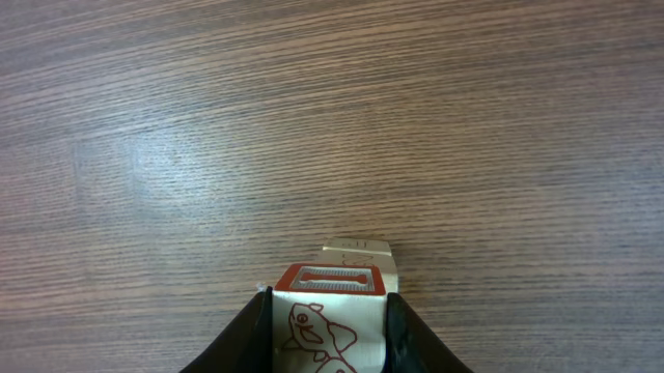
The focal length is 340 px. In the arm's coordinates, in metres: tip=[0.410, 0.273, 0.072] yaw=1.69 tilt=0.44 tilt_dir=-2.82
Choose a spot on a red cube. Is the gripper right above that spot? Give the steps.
Red cube: pixel (334, 278)
Spot straight below the gripper: (328, 309)
Gap right in the picture: about 0.001 m
Gap up in the picture: about 0.008 m
Picture right, in the arm's axes = (cos(yaw), sin(yaw)) = (cos(1.69), sin(1.69)) = (-0.119, 0.993)
Picture up, in the arm's axes = (-sin(yaw), cos(yaw)) = (-0.993, -0.119)
Move = gap right * picture right + gap up * picture up = 0.001 * (-0.119, 0.993) + 0.008 * (-0.993, -0.119) = (-0.008, 0.000) m
Goal = tip + move = (0.410, 0.273) + (-0.008, 0.000) = (0.402, 0.273) m
Length of the move = sqrt((-0.008)^2 + 0.000^2) = 0.008 m
Lined up (within 0.02 m)? 0.008 < 0.02, so yes
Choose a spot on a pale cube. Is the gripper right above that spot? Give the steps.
Pale cube: pixel (361, 248)
Spot straight below the gripper: (328, 309)
Gap right in the picture: about 0.009 m
Gap up in the picture: about 0.006 m
Picture right, in the arm's axes = (cos(yaw), sin(yaw)) = (cos(1.69), sin(1.69)) = (-0.119, 0.993)
Picture up, in the arm's axes = (-sin(yaw), cos(yaw)) = (-0.993, -0.119)
Move = gap right * picture right + gap up * picture up = 0.009 * (-0.119, 0.993) + 0.006 * (-0.993, -0.119) = (-0.007, 0.008) m
Goal = tip + move = (0.410, 0.273) + (-0.007, 0.008) = (0.403, 0.281) m
Length of the move = sqrt((-0.007)^2 + 0.008^2) = 0.011 m
Lined up (within 0.02 m)? 0.011 < 0.02, so yes
